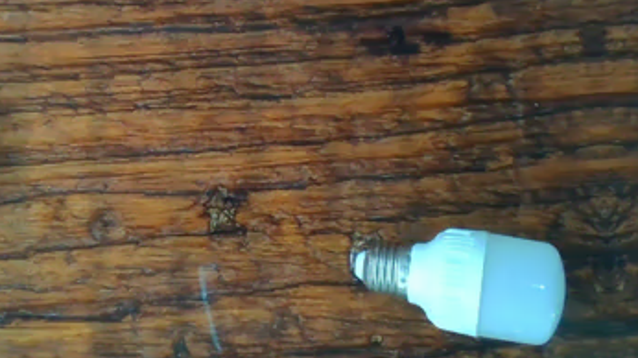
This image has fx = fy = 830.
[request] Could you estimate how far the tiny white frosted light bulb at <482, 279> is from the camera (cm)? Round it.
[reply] ~38 centimeters
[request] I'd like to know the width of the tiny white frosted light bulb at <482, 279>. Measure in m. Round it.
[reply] ~0.05 meters
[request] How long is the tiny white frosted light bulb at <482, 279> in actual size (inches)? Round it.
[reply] ~4 inches
